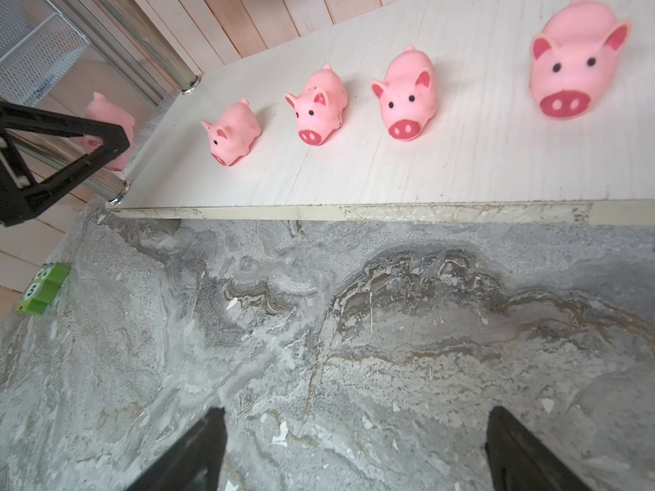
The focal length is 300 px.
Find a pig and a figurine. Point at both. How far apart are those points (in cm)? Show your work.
Pig: at (574, 51), depth ≈ 12.1 cm
Figurine: at (319, 106), depth ≈ 19.2 cm
Difference across the image ≈ 11.5 cm
Depth difference = 19.2 - 12.1 = 7.1 cm
Total distance = √(difference across the image² + depth difference²) = √(11.5² + 7.1²) = 13.5 cm
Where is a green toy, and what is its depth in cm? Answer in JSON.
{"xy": [42, 289], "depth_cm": 42.9}
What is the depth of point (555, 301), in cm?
16.3
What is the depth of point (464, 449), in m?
0.15
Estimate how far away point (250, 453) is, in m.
0.20
